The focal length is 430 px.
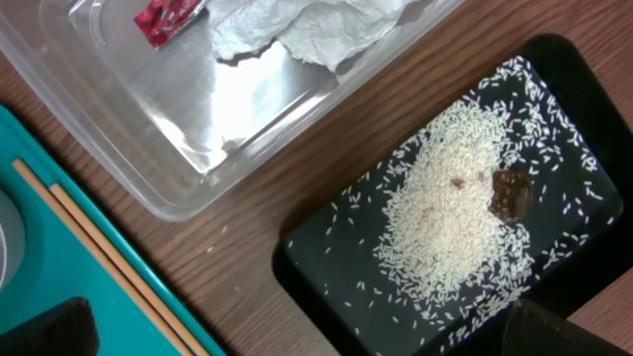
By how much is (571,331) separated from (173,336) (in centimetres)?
32.2

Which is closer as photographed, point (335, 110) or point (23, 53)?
point (23, 53)

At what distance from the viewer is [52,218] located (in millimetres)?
322

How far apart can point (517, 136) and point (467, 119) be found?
1.77 inches

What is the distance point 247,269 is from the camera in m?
0.348

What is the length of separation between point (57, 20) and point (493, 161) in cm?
35.1

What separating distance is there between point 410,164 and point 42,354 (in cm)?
30.2

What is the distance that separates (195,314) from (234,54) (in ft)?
0.685

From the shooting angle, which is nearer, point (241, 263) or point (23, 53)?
point (23, 53)

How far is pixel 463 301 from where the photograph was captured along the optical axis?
36.7 centimetres

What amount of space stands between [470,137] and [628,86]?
142 mm

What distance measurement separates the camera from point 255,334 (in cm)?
35.5

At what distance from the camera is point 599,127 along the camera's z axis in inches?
13.42

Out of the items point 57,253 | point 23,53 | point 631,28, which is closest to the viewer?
point 23,53

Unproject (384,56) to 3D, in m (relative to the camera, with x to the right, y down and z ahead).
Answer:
(0.041, -0.074, 0.261)

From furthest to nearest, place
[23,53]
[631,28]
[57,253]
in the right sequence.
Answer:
[631,28] → [57,253] → [23,53]

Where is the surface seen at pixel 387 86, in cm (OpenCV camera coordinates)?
(5.6, -7.3, 34.0)

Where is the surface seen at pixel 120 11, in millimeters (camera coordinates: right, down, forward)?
(-145, -124, 306)

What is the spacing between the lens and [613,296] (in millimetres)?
385

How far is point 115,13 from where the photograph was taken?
0.306 m

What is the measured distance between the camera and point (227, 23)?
0.933 ft

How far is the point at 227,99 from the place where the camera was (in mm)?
326

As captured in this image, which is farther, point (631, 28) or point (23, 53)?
point (631, 28)
